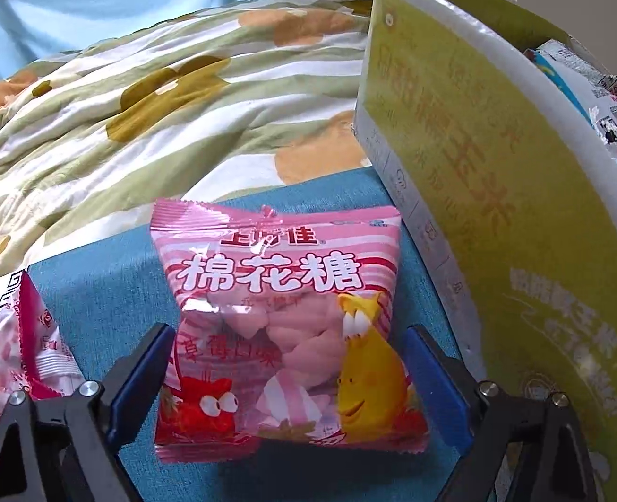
**depth of the spot at pixel [361, 292]
Roughly is fine.**
9 centimetres

**Has the spot at pixel [321, 333] got more than 10 centimetres of space between it and the camera? (Y/N)**
N

**So how far away from us is the spot at pixel [222, 18] in this picture? Roughly is fine.**
55 centimetres

**What distance is the spot at pixel [438, 391] from the camera at? Roughly is fine.**
8 centimetres

**distance from camera to the spot at pixel [354, 391]? Roughly is fine.**
9 centimetres

**How far away from the viewer does the spot at pixel [339, 258] sit? Roughly is fine.**
10 centimetres

**Give me the direct distance from the spot at pixel [354, 391] to the spot at pixel [321, 333]. Roughly is fine.**
2 centimetres

